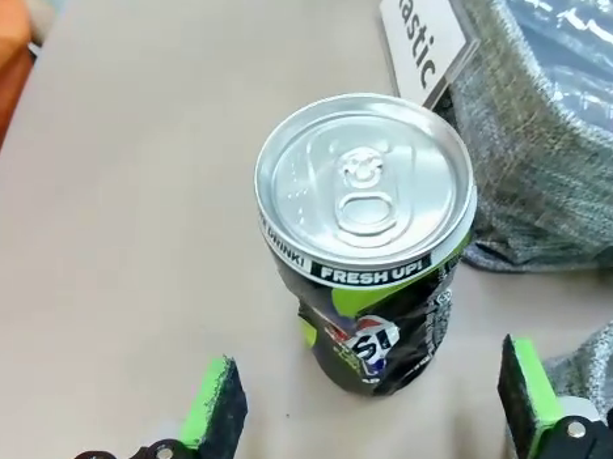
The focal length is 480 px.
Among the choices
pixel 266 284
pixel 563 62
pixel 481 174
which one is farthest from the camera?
pixel 563 62

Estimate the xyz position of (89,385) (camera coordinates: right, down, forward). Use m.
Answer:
(-0.115, 0.083, 0.227)

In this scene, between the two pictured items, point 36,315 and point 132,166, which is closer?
point 36,315

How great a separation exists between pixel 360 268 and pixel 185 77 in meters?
0.259

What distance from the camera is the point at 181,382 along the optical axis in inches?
8.80

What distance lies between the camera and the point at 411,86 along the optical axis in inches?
10.46

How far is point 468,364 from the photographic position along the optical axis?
0.212 metres

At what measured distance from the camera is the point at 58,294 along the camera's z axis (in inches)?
9.94

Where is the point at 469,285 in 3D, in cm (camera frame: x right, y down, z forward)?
(8.2, 2.8, 22.9)

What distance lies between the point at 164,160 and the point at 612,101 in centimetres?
26.5

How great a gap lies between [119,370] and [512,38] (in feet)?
0.783

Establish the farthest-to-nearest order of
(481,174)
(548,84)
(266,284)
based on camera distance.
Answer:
(266,284) > (481,174) > (548,84)

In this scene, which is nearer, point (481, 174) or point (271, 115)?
point (481, 174)

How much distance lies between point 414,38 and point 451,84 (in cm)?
5.3

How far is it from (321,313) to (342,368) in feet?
0.226

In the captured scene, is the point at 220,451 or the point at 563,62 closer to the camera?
the point at 220,451

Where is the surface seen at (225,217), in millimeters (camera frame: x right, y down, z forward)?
(-45, -7, 262)

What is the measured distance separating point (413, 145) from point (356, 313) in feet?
0.149

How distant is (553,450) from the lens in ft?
0.263

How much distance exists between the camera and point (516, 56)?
0.156 metres

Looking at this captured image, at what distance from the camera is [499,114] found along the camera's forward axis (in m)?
0.182

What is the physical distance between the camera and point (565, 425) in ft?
0.286

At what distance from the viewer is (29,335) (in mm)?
243
